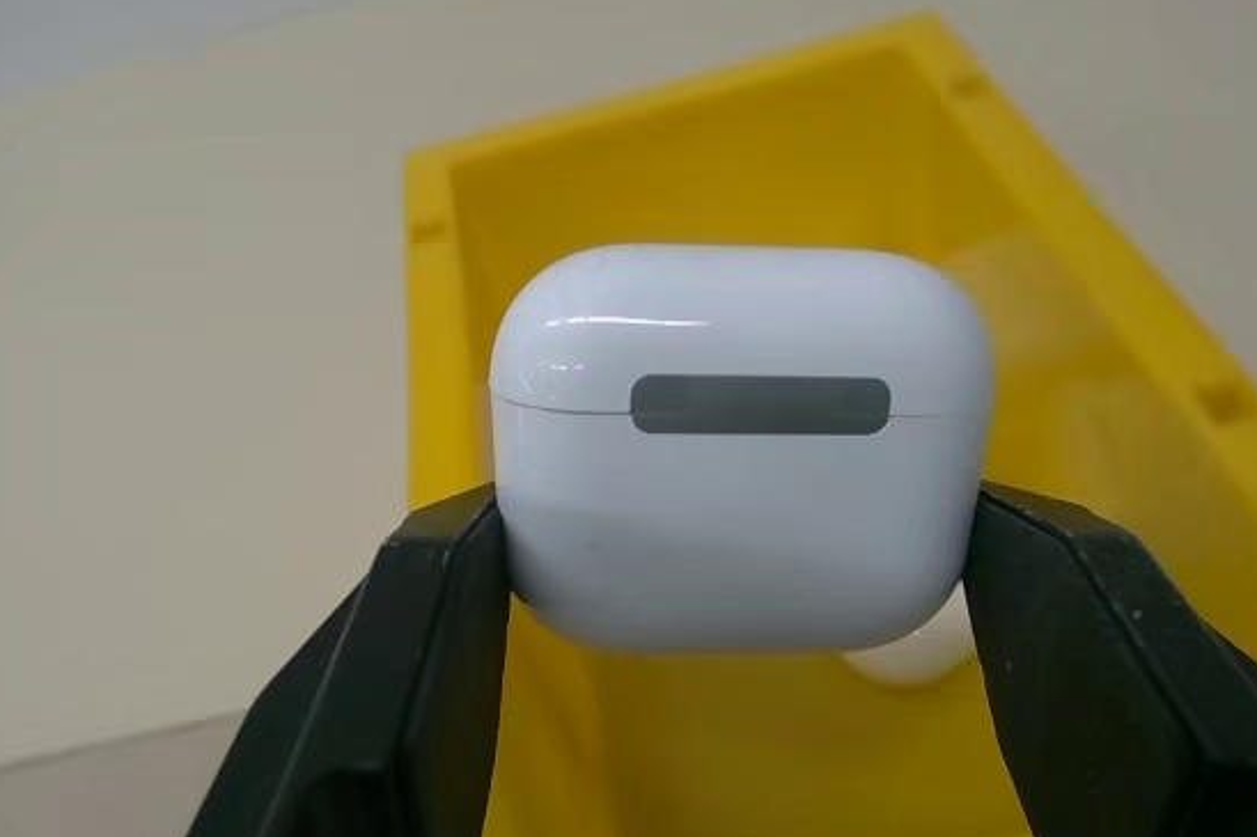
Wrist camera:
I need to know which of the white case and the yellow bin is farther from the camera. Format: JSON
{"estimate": "yellow bin"}
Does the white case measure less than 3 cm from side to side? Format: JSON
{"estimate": false}
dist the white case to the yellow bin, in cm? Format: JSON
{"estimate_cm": 6.8}
